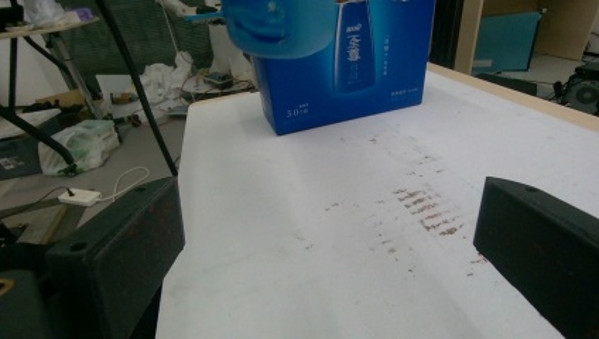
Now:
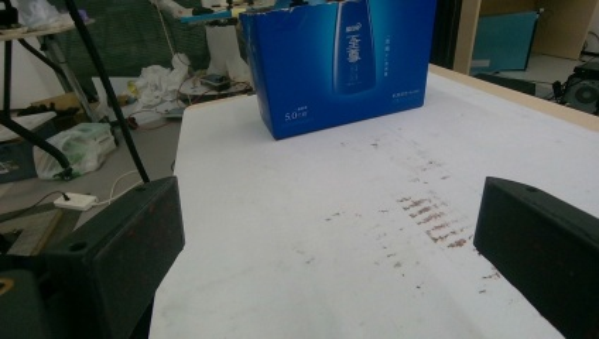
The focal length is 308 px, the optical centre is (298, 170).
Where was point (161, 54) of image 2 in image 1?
[164, 52]
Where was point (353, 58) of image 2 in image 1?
[354, 57]
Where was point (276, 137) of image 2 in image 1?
[278, 133]
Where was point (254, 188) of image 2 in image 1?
[257, 180]
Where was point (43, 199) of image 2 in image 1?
[47, 195]
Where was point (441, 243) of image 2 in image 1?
[433, 231]
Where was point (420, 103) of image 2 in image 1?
[418, 101]
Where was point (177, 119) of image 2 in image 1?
[180, 116]
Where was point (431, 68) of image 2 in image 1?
[431, 68]
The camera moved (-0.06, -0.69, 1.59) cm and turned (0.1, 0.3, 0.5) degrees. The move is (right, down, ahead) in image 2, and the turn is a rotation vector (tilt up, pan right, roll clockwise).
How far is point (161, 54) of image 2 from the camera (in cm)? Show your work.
In image 1: (164, 52)
Lens distortion: small
Corrected for the turn = (164, 52) rotated by (-0.1, -0.3, -0.5) degrees = (161, 54)
Parallax in x = 161 - 161 = 0 px, too small to triangulate
Depth ≈ 311.3 cm
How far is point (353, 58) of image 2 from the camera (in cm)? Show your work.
In image 1: (354, 57)
Lens distortion: small
Corrected for the turn = (354, 57) rotated by (-0.1, -0.3, -0.5) degrees = (351, 57)
Parallax in x = 351 - 353 = -2 px, too small to triangulate
Depth ≈ 41.2 cm
